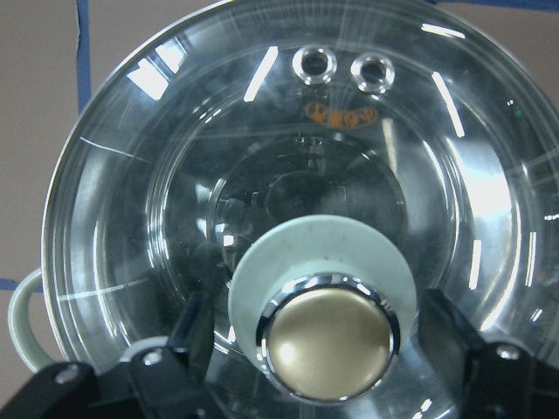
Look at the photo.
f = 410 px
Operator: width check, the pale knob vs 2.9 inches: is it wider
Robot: No.
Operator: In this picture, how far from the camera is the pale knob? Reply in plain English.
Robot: The range from the camera to the pale knob is 5 inches.
